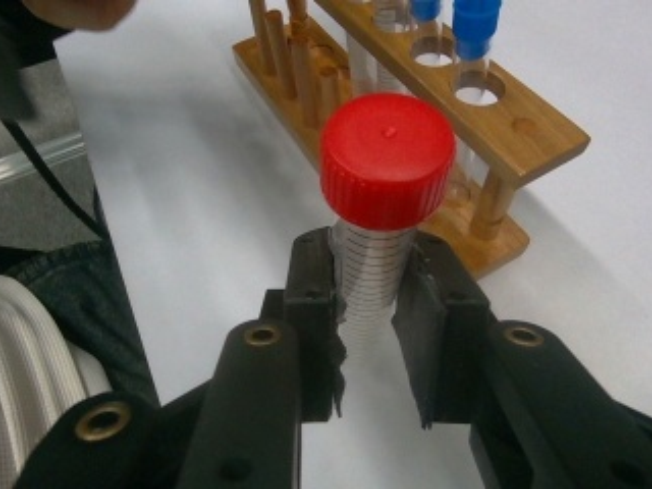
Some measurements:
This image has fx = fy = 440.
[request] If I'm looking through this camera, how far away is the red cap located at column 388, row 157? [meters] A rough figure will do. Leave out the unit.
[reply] 0.06
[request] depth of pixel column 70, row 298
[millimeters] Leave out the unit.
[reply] 295
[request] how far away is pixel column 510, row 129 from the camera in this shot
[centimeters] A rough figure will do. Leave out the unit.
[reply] 17
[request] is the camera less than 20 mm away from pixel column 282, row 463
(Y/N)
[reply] N
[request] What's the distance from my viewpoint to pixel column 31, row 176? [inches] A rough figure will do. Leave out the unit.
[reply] 46
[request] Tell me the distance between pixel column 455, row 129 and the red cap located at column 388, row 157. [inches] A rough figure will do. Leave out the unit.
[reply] 5
